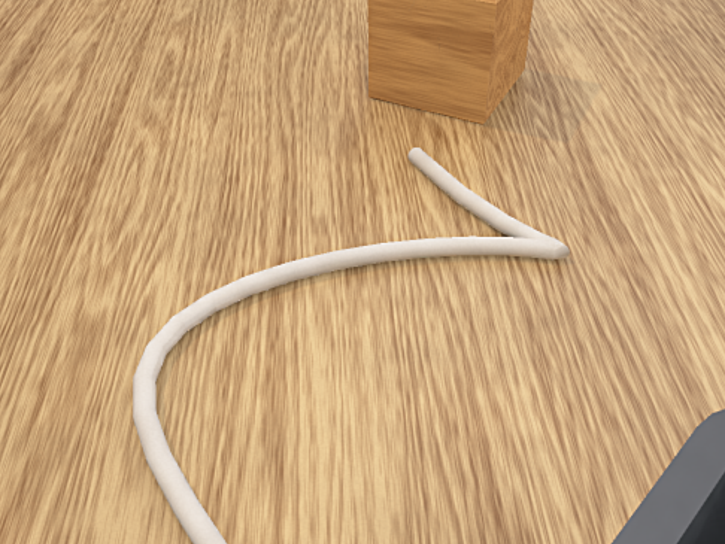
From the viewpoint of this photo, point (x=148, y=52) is 423 millimeters away.
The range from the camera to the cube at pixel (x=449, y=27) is 341 millimeters.
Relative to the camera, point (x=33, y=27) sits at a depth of 449 millimeters.
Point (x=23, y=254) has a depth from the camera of 297 millimeters.
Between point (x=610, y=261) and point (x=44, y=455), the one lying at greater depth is point (x=610, y=261).
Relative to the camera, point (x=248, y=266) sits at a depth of 291 millimeters.
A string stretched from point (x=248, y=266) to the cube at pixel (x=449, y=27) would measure 138 millimeters.
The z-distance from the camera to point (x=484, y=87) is 351 millimeters.
